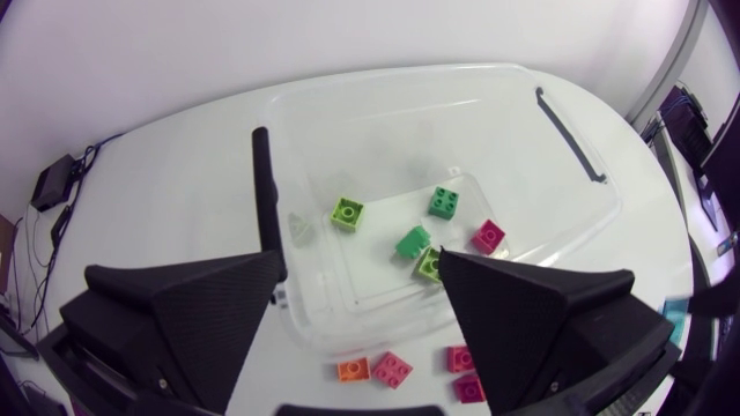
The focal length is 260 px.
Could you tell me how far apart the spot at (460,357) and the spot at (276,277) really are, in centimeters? 23.6 cm
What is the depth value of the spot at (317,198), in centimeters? 29.8 cm
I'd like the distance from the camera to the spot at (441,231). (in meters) 0.318 m
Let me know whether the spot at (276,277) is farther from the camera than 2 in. Yes
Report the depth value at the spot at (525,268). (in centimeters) 5.9 cm
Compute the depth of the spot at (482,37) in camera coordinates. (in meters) 0.464 m
